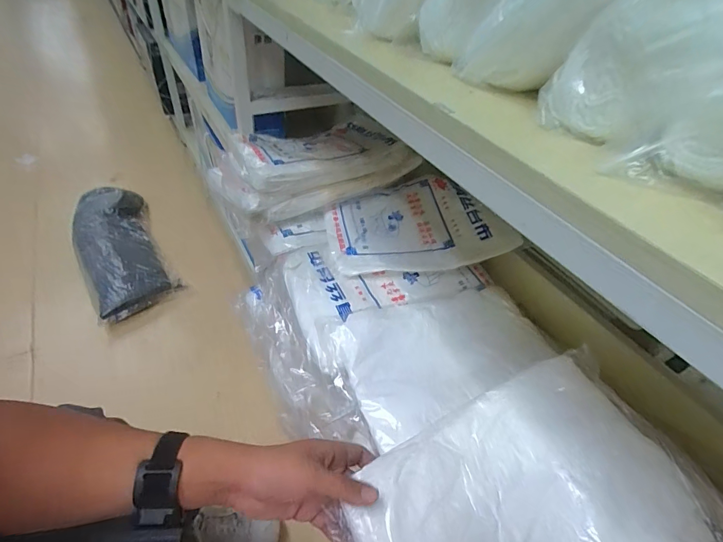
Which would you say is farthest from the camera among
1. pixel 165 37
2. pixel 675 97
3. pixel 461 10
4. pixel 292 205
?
pixel 165 37

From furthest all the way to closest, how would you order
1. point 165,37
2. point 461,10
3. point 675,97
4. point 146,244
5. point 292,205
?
point 165,37 → point 146,244 → point 292,205 → point 461,10 → point 675,97

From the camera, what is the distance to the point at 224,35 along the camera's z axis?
0.85m

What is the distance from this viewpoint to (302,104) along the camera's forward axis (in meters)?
0.82

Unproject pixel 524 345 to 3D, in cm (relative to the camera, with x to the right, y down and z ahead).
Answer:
(24.1, 11.0, 58.1)

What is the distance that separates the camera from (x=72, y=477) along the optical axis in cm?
32.6

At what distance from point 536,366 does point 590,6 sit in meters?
0.38

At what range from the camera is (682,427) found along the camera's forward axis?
1.712ft

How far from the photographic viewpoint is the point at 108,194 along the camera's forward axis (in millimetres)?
1423

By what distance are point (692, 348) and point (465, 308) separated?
0.42m

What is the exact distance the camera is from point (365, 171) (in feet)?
2.38

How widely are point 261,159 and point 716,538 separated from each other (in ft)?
2.44

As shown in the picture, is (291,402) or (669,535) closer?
(669,535)

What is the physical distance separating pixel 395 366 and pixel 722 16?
1.459 ft

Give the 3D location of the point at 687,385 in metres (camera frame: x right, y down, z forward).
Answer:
(0.431, 0.151, 0.518)

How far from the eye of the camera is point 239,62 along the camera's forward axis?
0.90 m

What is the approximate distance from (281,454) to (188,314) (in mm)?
909

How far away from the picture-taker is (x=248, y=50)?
2.730 ft

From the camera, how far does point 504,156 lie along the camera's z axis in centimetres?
25.4

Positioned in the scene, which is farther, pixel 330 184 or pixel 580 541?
pixel 330 184

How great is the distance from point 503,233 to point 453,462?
1.254 feet

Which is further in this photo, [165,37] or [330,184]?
[165,37]

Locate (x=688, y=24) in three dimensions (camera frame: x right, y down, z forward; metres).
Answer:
(0.171, -0.129, 0.205)
